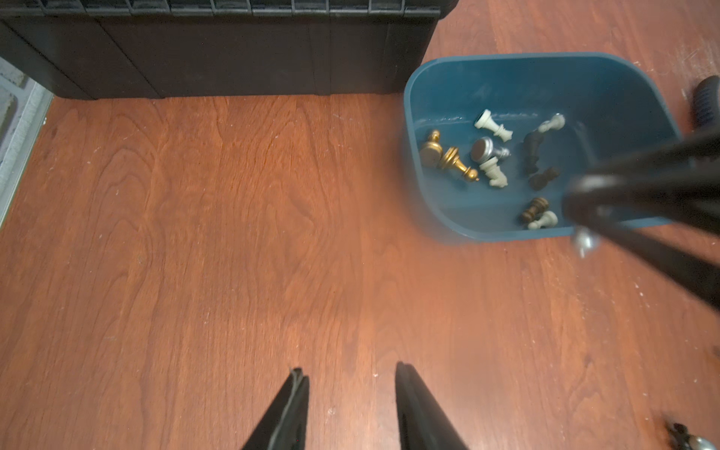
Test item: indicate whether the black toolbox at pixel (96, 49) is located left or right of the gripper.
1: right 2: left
2
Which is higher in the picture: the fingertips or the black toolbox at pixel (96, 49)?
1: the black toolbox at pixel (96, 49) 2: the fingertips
1
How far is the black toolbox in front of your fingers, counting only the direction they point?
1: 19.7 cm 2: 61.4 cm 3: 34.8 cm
1
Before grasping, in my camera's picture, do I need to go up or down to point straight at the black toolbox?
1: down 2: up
2
